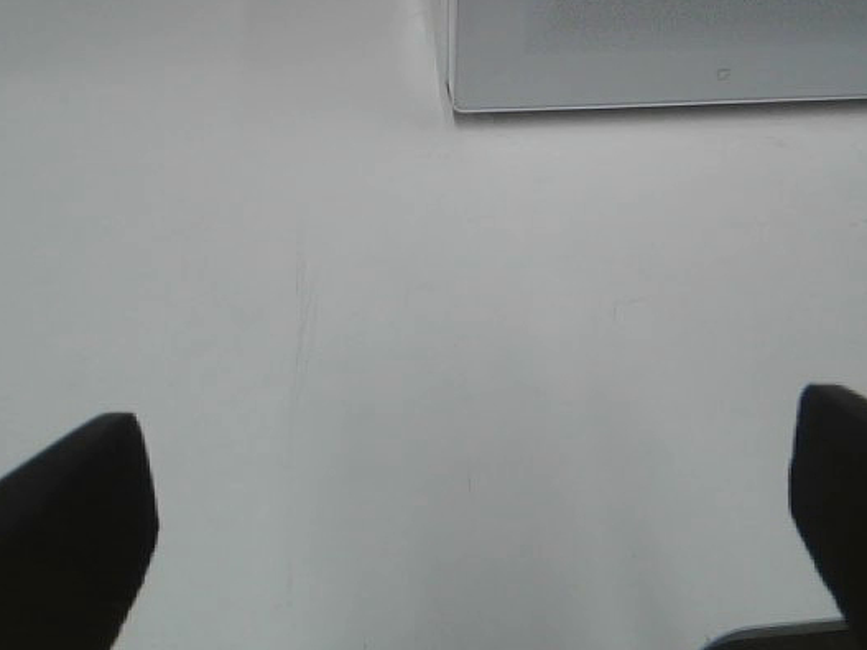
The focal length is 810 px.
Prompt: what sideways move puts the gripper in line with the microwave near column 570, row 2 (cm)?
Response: 6.0 cm to the right

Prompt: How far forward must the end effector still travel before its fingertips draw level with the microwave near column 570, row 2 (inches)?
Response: 15.7 in

